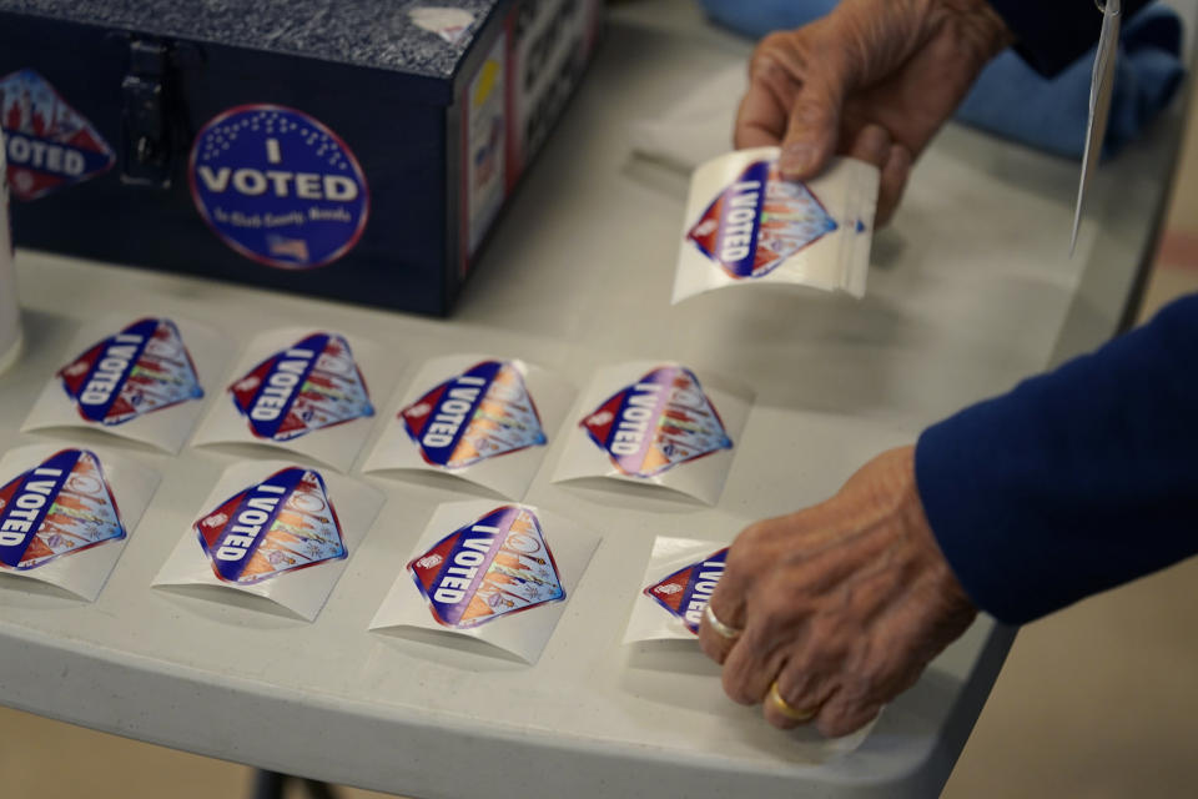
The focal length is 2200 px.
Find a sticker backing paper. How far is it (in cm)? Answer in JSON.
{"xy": [491, 576], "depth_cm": 78.9}
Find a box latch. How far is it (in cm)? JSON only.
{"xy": [146, 116], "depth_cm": 87.6}
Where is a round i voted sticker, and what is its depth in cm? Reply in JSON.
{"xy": [278, 186], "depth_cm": 89.6}
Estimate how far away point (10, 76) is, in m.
0.895
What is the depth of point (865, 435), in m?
0.877
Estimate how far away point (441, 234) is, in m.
0.900
